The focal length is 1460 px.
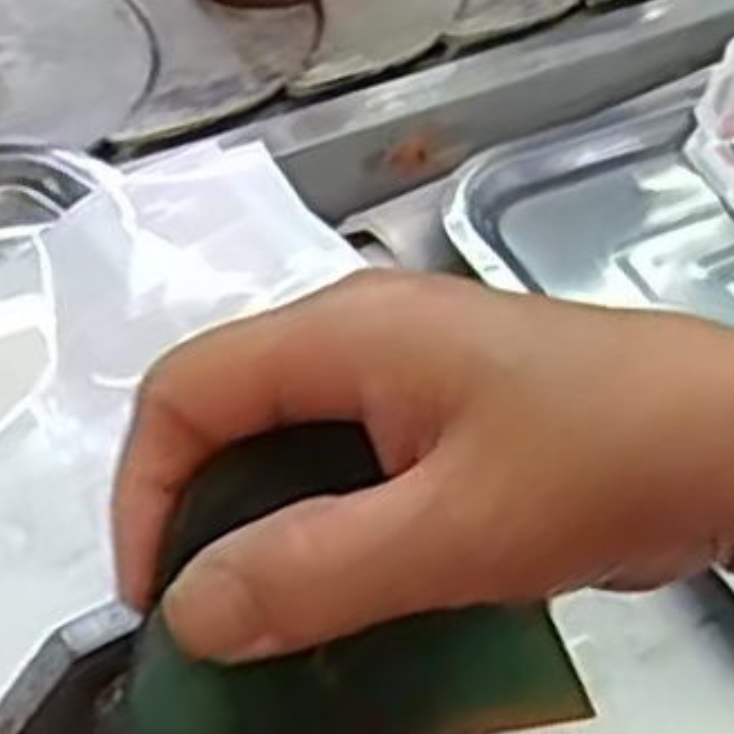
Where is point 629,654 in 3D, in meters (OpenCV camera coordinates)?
(0.080, 0.087, 0.445)

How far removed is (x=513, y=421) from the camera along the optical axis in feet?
0.809

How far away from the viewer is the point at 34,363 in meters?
0.466

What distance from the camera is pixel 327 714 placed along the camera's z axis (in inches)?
10.45

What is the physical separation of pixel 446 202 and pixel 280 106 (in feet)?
0.288

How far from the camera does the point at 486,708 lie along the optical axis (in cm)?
26.9

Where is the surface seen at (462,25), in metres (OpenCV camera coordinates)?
(0.043, -0.153, 0.646)

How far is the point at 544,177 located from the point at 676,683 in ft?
0.745

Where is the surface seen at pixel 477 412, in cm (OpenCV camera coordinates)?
(1.9, 0.8, 24.9)

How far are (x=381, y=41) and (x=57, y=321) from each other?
0.743 feet

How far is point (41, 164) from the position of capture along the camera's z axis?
520 millimetres

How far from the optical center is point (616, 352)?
253 mm

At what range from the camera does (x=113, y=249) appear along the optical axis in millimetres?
493

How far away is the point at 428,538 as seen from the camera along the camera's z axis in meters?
0.245

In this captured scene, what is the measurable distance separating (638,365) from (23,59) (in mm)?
435

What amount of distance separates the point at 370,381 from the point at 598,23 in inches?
16.91

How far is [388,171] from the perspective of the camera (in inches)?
23.30
